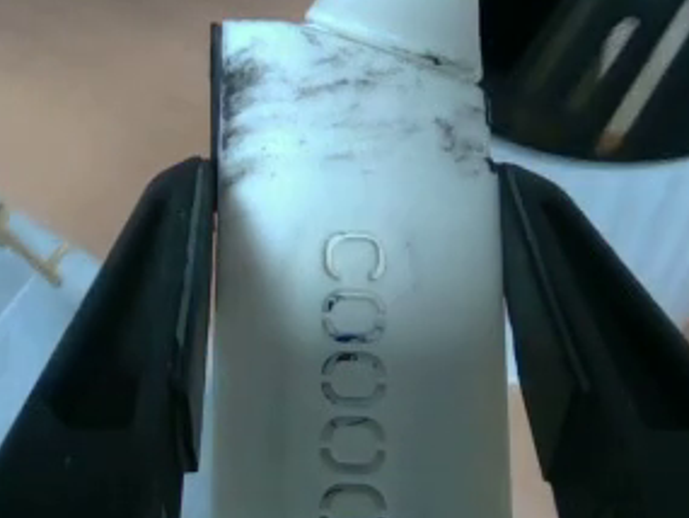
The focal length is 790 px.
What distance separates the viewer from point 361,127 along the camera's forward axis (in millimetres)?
134

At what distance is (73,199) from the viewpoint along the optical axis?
1.727 feet

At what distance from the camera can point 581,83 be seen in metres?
0.259

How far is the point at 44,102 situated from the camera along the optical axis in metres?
0.575

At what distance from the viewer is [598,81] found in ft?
0.848

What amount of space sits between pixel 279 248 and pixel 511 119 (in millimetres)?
154

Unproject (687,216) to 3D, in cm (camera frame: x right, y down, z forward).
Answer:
(10.3, -1.3, 24.5)

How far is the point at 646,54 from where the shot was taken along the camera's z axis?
258 mm

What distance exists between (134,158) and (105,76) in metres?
0.090

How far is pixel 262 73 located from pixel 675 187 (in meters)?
0.147

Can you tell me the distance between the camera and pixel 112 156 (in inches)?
21.21

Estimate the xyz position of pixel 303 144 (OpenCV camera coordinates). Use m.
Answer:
(-0.007, -0.019, 0.132)

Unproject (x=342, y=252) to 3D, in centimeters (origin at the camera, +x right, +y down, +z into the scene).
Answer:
(-0.1, -0.1, 12.5)

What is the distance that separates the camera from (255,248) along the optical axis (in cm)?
12.4

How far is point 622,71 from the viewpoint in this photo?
258mm

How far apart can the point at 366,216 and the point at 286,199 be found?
0.013 meters
